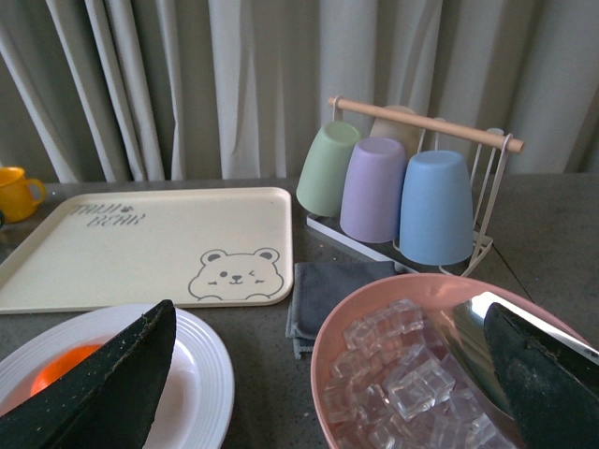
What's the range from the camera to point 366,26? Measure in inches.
From the lens, point 366,26 is about 20.9 in away.
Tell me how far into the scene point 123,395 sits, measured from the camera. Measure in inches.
From the lens, point 123,395 is about 2.9 in away.
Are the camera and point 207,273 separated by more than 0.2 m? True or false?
true
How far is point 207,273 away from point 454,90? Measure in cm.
The Euclidean distance from point 207,273 to point 454,90 measures 48.5 cm.
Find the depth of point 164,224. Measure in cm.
The z-distance from the camera to point 164,224 is 57.2 cm.
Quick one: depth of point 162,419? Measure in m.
Along the camera's viewing axis, point 162,419 is 0.313 m out.
